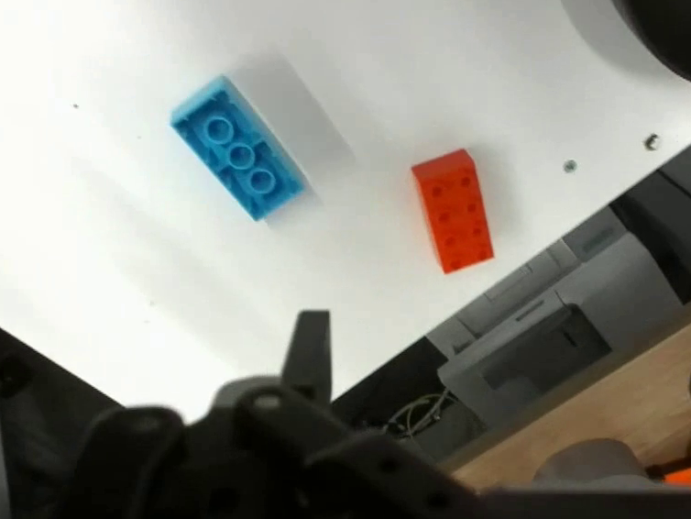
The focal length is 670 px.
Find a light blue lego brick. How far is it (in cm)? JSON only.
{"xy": [237, 148], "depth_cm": 33.4}
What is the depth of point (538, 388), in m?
1.114
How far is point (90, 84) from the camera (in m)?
0.321
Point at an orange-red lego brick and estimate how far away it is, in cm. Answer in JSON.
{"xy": [453, 212], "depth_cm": 36.6}
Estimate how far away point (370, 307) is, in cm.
41.6
